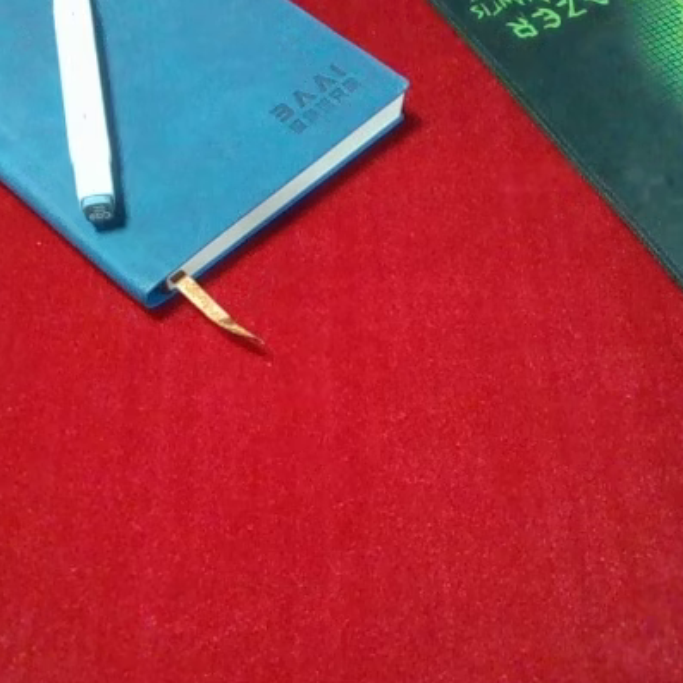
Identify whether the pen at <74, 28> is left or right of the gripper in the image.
left

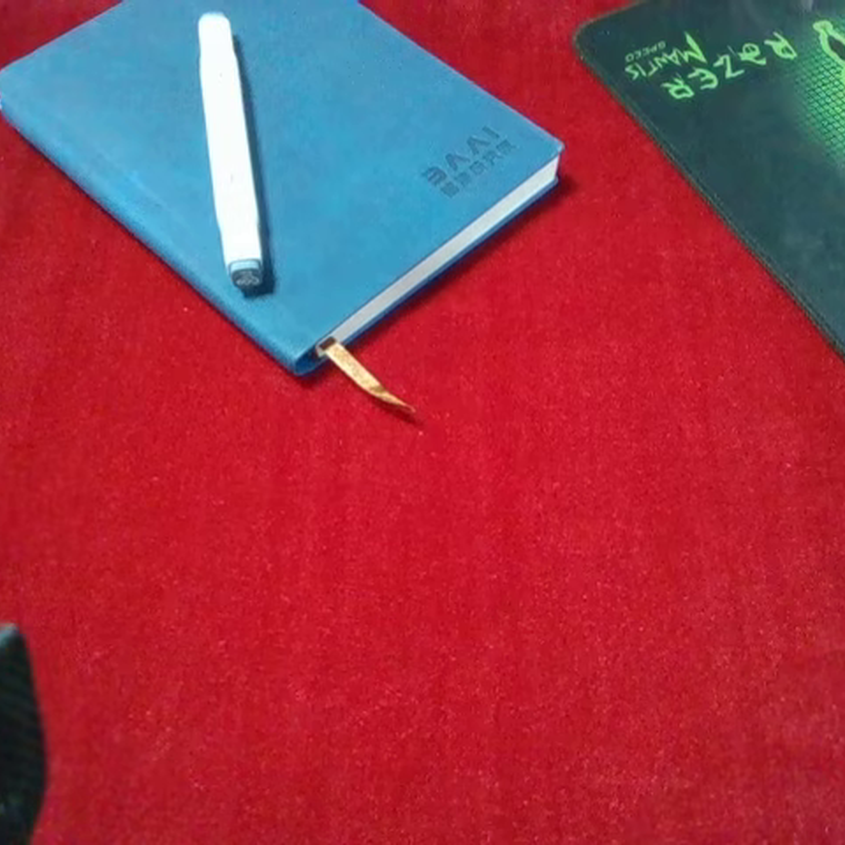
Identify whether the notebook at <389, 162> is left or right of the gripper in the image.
left

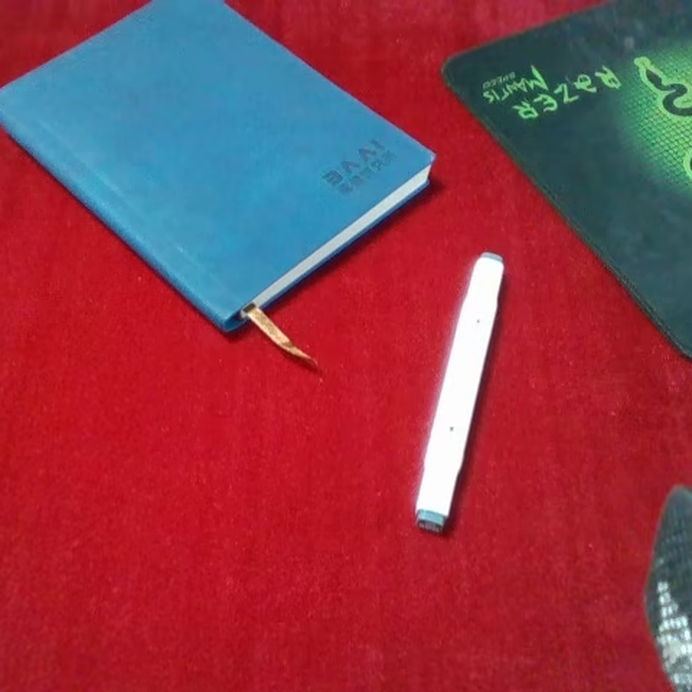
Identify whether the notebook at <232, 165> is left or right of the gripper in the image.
left

